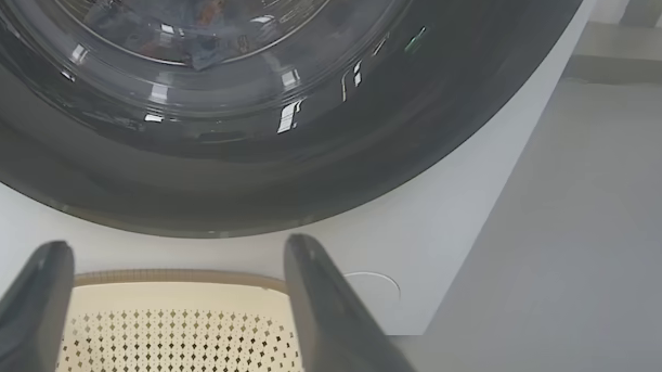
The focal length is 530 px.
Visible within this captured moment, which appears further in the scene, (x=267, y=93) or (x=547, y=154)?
(x=547, y=154)

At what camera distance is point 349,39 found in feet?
1.237

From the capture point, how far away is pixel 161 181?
14.49 inches

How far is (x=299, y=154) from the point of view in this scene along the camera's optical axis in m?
0.385

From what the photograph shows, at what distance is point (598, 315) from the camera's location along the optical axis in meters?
0.732

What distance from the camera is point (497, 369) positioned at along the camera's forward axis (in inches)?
24.86

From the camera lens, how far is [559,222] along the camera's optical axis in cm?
87.1

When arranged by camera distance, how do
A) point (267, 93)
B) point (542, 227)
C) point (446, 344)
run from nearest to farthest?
point (267, 93) → point (446, 344) → point (542, 227)

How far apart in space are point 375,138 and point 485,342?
36.7 centimetres

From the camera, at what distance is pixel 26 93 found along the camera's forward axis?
312 millimetres

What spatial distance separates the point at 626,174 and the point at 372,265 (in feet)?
2.194

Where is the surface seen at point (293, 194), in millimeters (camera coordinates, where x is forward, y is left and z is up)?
(396, 28, -7)

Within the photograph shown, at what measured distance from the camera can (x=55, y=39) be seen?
32.9 cm

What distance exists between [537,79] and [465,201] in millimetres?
119

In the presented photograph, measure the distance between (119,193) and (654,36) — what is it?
147.9cm

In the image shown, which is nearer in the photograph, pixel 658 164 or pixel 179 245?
pixel 179 245

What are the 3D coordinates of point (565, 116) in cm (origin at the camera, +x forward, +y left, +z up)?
(116.4, -44.2, 13.7)

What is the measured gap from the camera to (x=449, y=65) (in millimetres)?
365

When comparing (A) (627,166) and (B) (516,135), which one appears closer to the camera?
(B) (516,135)

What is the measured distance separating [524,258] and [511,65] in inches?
18.66

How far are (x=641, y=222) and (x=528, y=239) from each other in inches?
8.02

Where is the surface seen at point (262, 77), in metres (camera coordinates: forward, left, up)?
(0.386, 0.049, 0.079)

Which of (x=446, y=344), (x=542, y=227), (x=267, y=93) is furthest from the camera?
(x=542, y=227)
